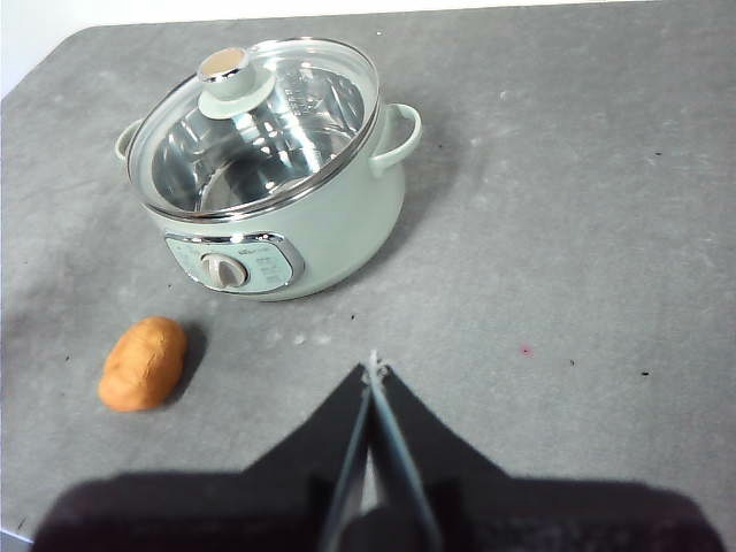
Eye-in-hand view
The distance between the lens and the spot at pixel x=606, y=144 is 54.3 cm.
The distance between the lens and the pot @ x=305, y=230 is 42.1 cm.
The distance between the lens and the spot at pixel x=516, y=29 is 69.5 cm.
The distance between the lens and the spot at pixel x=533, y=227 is 50.3 cm.
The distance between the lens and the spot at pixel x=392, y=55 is 72.2 cm.
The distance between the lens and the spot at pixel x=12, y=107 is 86.8 cm.
